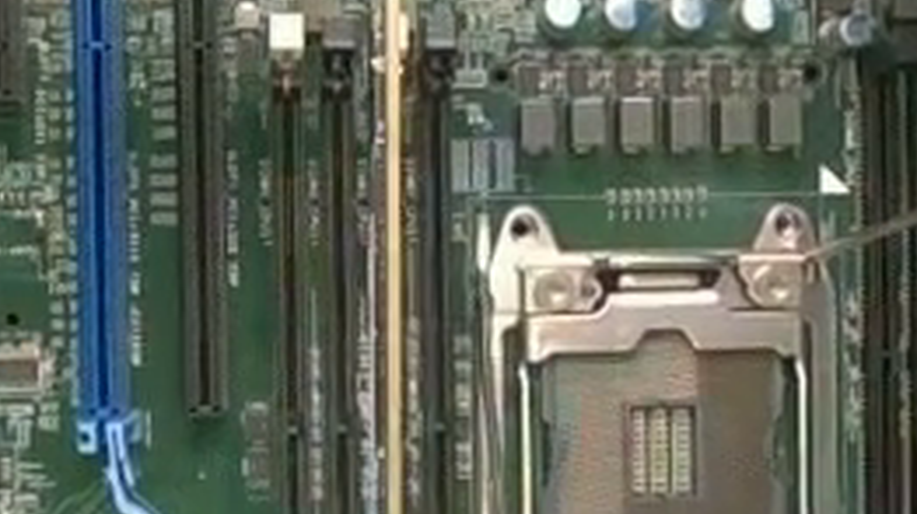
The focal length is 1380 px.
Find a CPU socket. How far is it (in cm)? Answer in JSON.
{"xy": [659, 505], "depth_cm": 28.9}
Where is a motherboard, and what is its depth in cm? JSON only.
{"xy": [309, 194], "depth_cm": 28.6}
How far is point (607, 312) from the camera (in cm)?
28.6
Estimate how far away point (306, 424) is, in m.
0.287
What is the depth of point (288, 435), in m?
0.287
